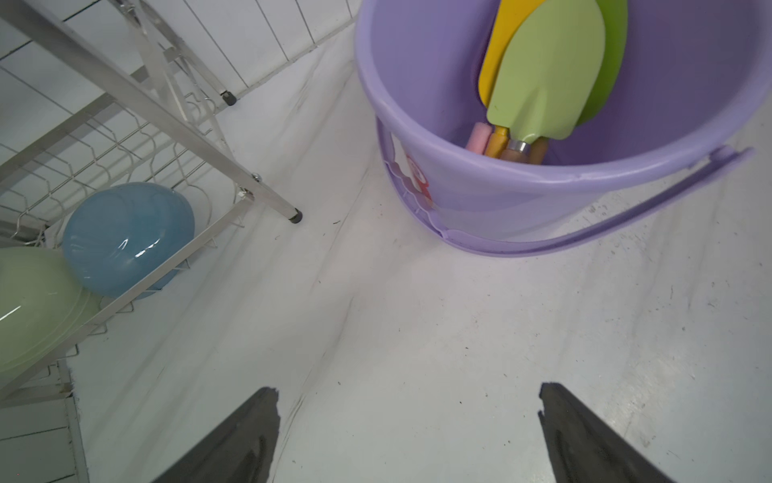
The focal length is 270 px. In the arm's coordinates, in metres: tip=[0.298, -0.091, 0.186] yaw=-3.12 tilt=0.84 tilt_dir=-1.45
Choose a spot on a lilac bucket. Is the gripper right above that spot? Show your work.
Lilac bucket: at (695, 76)
Where the gripper would land: (414, 368)
Gap right in the image ≈ 0.159 m
Gap up in the image ≈ 0.138 m
Image right, in the arm's axes = (cos(yaw), sin(yaw)) = (cos(-3.12), sin(-3.12)) = (-1.000, -0.022)
Image up, in the arm's axes = (-sin(yaw), cos(yaw)) = (0.022, -1.000)
Move = gap right * image right + gap up * image up = 0.159 * (-1.000, -0.022) + 0.138 * (0.022, -1.000) = (-0.156, -0.141) m
Goal = tip + move = (0.298, -0.091) + (-0.156, -0.141) = (0.142, -0.232) m
Distance to move = sqrt((-0.156)^2 + (-0.141)^2) = 0.210 m
Lined up (within 0.02 m)? 0.210 >= 0.02, so no
